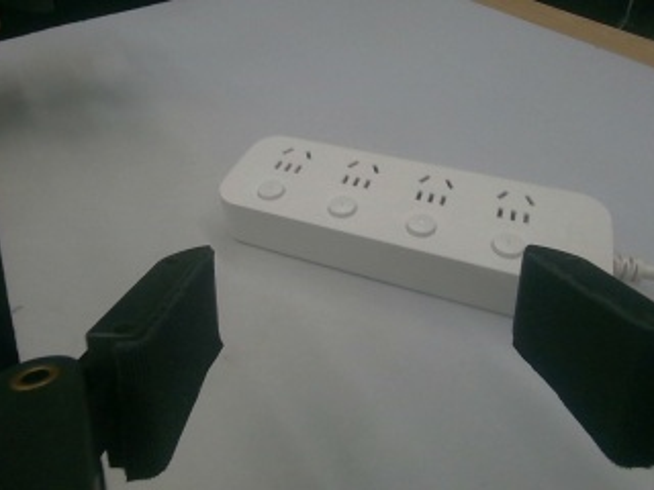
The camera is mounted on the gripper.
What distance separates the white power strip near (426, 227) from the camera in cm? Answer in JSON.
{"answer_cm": 21.8}
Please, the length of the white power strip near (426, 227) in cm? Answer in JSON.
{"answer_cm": 19.6}
